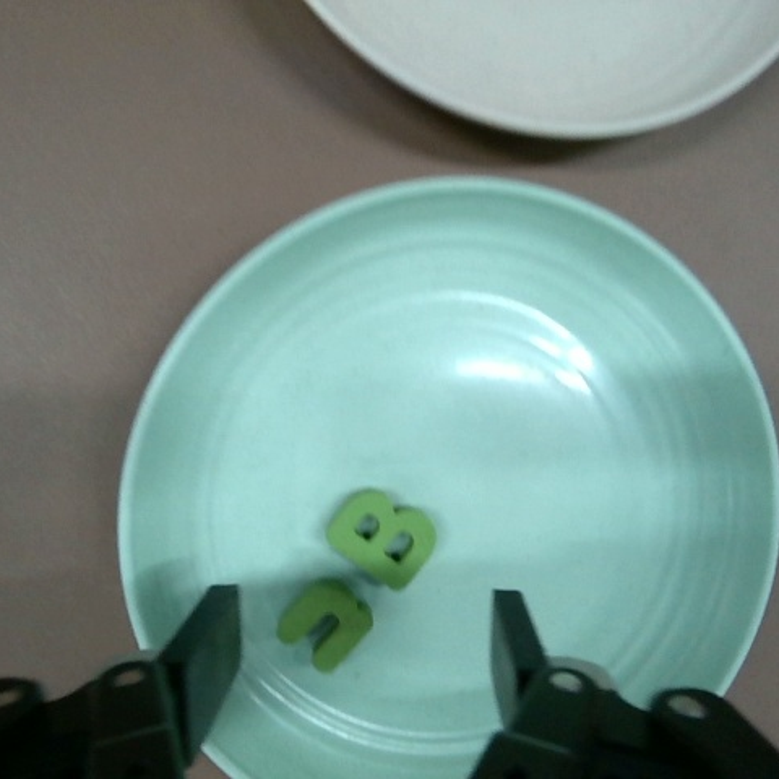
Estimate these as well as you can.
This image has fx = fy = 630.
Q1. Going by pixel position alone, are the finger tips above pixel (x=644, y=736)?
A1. Yes

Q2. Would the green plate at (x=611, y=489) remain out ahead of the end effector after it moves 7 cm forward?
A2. No

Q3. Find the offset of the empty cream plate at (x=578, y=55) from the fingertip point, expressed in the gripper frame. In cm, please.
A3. Right 7 cm, then up 17 cm, then forward 5 cm

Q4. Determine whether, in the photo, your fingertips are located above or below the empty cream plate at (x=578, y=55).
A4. Below

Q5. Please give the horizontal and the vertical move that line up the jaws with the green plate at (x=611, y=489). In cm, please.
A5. Right 8 cm, then up 3 cm

